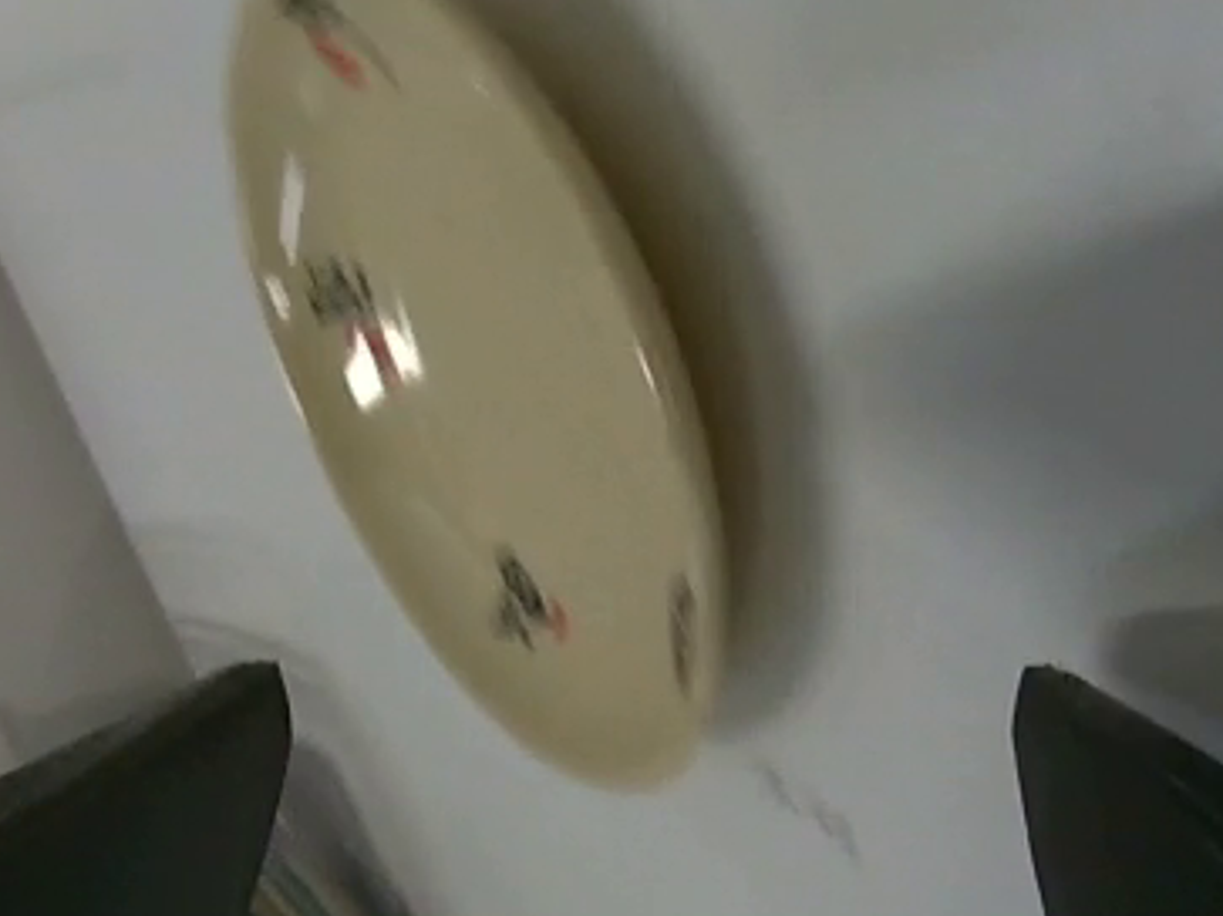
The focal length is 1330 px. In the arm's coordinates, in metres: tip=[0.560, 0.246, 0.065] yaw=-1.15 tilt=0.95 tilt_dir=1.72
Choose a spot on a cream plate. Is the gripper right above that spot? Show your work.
Cream plate: pixel (459, 308)
Going straight down, the gripper lands at: (919, 556)
Gap right in the image: about -0.105 m
Gap up in the image: about -0.007 m, ignoring height (the point only appears above the landing spot because of the viewpoint)
Image right, in the arm's axes = (cos(yaw), sin(yaw)) = (cos(-1.15), sin(-1.15)) = (0.408, -0.913)
Image up, in the arm's axes = (-sin(yaw), cos(yaw)) = (0.913, 0.408)
Move = gap right * image right + gap up * image up = -0.105 * (0.408, -0.913) + (-0.007) * (0.913, 0.408) = (-0.049, 0.093) m
Goal = tip + move = (0.560, 0.246) + (-0.049, 0.093) = (0.511, 0.339) m
Distance to move = sqrt((-0.049)^2 + 0.093^2) = 0.105 m
Lined up (within 0.02 m)? 0.105 >= 0.02, so no
